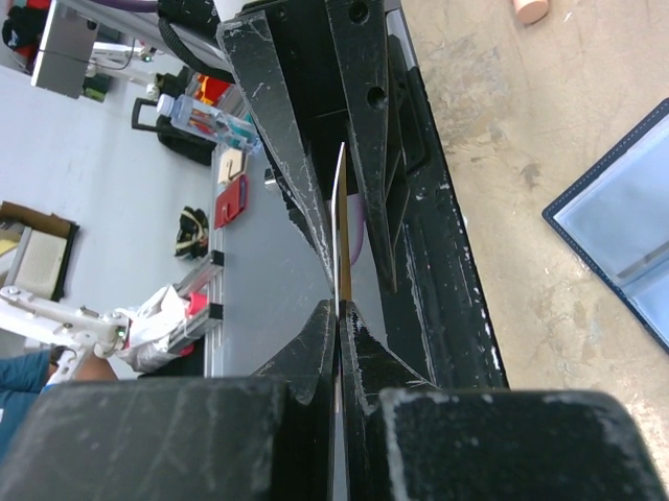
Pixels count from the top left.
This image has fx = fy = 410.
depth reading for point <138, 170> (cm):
259.6
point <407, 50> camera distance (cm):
48.9
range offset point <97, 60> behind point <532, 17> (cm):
89.4
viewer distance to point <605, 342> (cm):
26.6
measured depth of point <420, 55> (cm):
47.0
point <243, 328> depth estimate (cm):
67.0
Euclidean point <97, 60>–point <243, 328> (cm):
109.2
